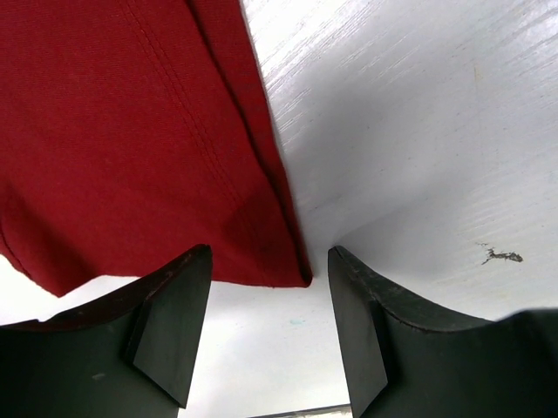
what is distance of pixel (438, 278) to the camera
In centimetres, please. Close to 13.8 centimetres.
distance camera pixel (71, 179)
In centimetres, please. Roughly 16.9 centimetres from the viewpoint.
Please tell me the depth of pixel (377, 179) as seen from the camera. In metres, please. Roughly 0.122 metres from the viewpoint.
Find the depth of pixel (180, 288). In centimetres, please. That's 10.8 centimetres.
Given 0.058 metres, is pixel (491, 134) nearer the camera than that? no
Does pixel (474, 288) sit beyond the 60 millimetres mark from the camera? yes
